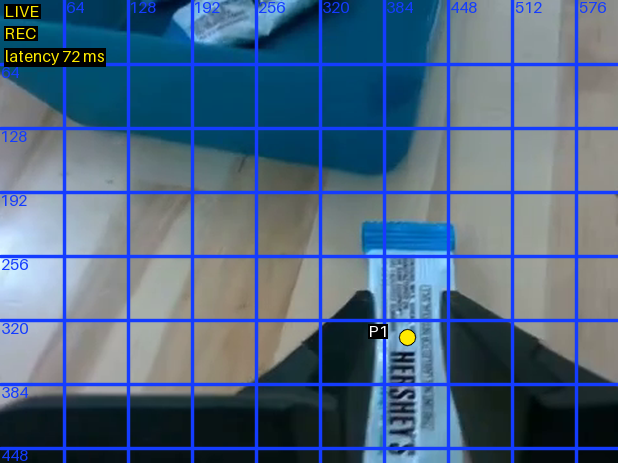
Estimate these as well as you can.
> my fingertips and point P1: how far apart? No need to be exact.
~2 cm.
